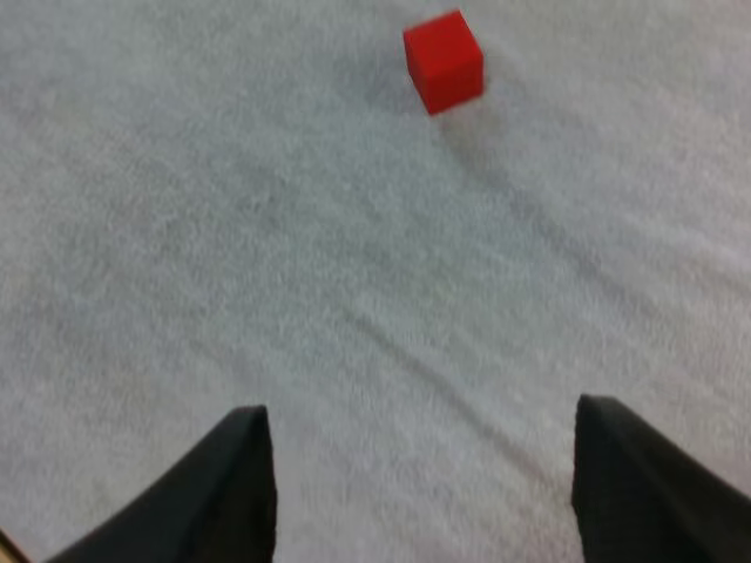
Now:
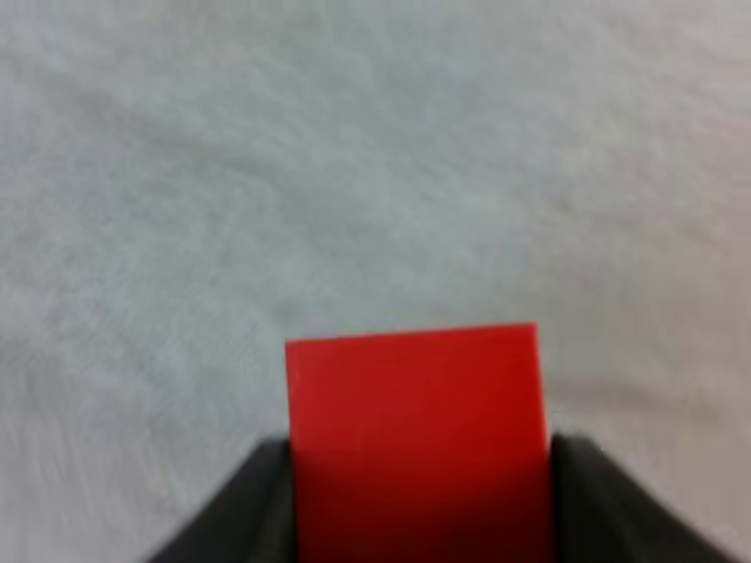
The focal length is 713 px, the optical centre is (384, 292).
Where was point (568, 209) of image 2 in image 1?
out of view
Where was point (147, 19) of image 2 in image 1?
out of view
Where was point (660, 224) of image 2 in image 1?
out of view
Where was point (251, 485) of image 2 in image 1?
on the gripper
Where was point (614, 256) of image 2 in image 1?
out of view
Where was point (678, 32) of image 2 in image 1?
out of view
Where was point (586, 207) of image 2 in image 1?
out of view
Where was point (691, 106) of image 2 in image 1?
out of view
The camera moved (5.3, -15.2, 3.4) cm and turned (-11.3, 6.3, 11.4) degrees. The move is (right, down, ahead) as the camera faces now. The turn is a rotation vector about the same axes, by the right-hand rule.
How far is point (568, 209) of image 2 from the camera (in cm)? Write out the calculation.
Same point in image 1: out of view, so can't triangulate
Estimated depth ~ 39.4 cm
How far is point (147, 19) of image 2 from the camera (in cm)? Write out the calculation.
Same point in image 1: out of view, so can't triangulate
Estimated depth ~ 41.7 cm
